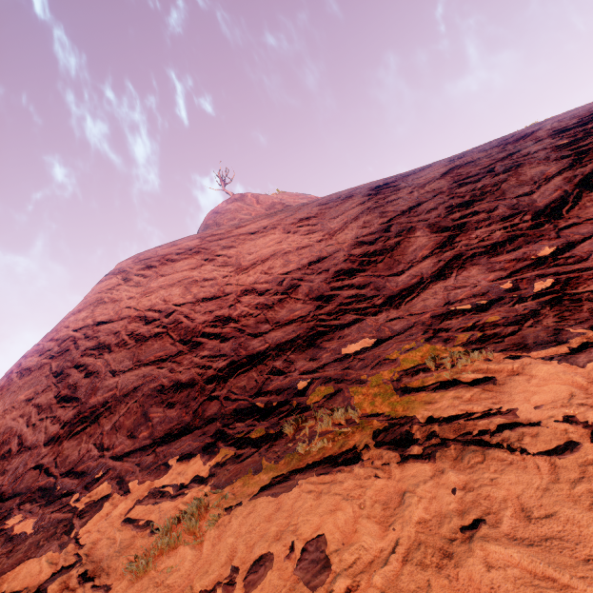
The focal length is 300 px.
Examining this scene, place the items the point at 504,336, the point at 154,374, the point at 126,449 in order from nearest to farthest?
the point at 504,336, the point at 126,449, the point at 154,374

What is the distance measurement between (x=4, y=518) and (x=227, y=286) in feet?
19.0

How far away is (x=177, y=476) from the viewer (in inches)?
136

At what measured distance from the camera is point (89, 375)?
255 inches

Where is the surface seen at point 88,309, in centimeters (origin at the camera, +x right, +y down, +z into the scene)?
(-650, 41, 956)

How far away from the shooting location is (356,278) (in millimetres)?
6522

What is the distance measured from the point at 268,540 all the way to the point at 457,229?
620 centimetres

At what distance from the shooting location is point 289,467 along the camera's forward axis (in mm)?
2615

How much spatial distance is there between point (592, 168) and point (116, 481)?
926 cm

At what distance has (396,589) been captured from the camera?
4.30ft

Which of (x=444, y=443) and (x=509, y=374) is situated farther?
(x=509, y=374)

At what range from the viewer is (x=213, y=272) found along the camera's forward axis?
955 cm

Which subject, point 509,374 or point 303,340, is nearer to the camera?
point 509,374

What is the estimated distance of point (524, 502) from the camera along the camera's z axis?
1.46 metres

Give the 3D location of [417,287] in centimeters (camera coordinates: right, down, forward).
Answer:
(207, -15, 518)

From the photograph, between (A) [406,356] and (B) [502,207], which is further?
(B) [502,207]

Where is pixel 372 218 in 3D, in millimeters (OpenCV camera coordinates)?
(2167, -2226, 8620)

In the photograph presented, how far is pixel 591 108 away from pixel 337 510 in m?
12.4

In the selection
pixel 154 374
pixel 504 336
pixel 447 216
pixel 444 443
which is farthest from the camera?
pixel 447 216

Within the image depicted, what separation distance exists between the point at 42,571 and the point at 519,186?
30.2 feet

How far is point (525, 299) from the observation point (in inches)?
140

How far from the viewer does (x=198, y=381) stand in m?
5.23

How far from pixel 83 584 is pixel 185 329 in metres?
5.08
